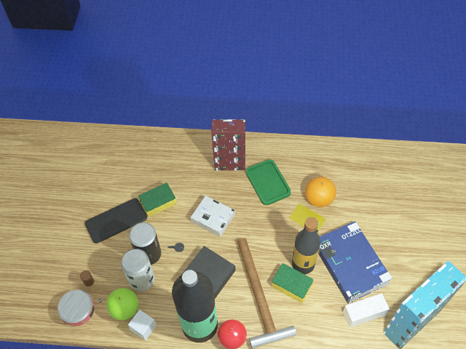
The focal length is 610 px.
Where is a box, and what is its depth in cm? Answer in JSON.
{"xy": [212, 216], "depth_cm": 159.9}
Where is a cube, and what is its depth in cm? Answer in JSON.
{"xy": [142, 325], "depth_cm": 143.4}
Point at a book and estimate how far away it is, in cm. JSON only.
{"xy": [352, 262], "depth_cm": 151.8}
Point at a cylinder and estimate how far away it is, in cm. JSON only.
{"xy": [87, 278], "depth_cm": 150.0}
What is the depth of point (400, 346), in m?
1.419
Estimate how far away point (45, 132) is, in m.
1.788
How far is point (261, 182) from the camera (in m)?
1.682
